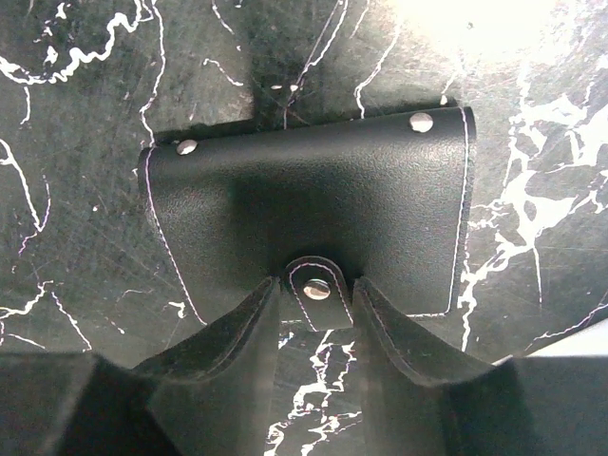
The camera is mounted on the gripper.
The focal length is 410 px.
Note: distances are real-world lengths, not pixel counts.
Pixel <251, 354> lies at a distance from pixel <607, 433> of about 0.077 metres.
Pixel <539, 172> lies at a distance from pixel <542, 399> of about 0.131 metres.
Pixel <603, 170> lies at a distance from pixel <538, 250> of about 0.037 metres.
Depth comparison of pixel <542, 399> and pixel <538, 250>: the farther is pixel <538, 250>.
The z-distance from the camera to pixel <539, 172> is 0.142 metres.
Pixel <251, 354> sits 0.096 metres from the camera.
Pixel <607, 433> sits 0.029 metres from the camera.
